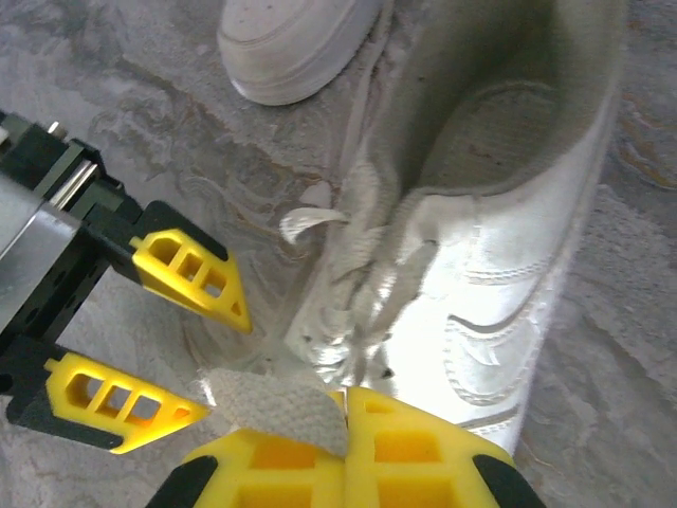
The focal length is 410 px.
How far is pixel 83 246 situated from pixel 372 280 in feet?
0.395

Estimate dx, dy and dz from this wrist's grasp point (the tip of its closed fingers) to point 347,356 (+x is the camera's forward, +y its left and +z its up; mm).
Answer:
(19, -1, 8)

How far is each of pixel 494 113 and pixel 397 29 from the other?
0.388ft

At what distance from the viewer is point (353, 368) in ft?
0.375

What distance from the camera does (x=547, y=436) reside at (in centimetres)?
16.6

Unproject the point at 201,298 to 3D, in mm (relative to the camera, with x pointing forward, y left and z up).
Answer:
(172, 58, -19)

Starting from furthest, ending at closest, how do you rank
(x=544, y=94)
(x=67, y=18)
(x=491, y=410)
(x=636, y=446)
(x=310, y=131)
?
1. (x=67, y=18)
2. (x=310, y=131)
3. (x=544, y=94)
4. (x=636, y=446)
5. (x=491, y=410)

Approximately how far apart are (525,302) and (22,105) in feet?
1.506

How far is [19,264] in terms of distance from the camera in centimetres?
13.4

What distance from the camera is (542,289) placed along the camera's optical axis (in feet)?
0.413

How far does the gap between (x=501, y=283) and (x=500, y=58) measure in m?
0.094

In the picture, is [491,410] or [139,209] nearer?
[491,410]

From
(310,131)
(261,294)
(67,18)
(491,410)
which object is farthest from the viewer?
(67,18)

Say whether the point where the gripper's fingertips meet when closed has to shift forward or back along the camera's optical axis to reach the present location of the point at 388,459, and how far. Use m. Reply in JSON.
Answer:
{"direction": "back", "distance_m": 0.021}

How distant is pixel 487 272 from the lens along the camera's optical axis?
110 millimetres

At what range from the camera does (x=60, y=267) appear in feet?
0.495

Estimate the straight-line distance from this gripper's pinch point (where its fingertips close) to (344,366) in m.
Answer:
0.022

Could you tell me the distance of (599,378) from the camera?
0.167m

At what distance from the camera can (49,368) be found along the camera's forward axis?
0.461ft

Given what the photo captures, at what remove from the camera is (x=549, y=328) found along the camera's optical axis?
17.9 cm

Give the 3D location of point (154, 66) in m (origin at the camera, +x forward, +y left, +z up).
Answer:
(0.335, 0.151, 0.154)

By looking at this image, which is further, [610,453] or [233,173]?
[233,173]

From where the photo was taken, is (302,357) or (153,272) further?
(153,272)

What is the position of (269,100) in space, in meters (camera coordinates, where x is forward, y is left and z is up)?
(0.260, 0.045, 0.098)

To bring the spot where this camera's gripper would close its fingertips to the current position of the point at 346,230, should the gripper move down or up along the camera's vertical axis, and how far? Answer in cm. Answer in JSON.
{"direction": "up", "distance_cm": 4.2}

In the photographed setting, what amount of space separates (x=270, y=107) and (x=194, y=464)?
0.253m

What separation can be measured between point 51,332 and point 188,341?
7.2 cm
